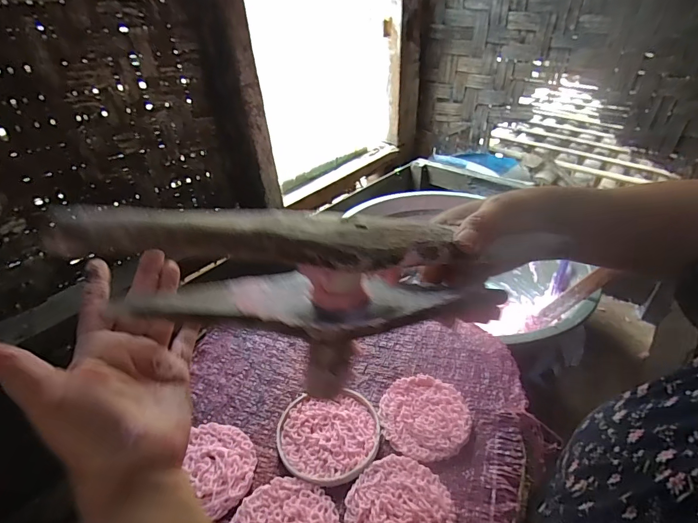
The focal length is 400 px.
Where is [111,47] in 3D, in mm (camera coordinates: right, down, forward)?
(-332, -299, 552)

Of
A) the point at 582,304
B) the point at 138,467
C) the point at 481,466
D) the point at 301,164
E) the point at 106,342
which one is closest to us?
the point at 138,467

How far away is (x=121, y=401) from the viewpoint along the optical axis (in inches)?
8.97

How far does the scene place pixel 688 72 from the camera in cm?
68.8

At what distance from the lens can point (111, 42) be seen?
0.550 meters

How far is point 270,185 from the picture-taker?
729 millimetres

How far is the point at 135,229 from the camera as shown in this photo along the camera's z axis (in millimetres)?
204

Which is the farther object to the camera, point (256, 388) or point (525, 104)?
point (525, 104)

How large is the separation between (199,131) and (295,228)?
560 mm

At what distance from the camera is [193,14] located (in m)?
0.592

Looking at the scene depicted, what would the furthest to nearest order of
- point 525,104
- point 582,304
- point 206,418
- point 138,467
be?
point 525,104, point 582,304, point 206,418, point 138,467

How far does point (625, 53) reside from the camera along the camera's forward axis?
731 millimetres

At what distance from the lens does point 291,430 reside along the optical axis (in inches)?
13.66

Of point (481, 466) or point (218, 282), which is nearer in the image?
point (218, 282)

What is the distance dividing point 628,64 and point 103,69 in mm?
887

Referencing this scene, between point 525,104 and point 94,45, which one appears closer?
point 94,45

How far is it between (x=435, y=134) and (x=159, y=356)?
980mm

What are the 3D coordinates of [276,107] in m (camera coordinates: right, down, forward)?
(-0.314, -0.667, 1.717)

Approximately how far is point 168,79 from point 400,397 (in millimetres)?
587

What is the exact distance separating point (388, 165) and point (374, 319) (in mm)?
839

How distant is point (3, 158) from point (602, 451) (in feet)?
2.361

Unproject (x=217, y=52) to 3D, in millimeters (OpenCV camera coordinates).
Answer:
(-208, -332, 627)

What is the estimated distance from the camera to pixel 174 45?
609mm
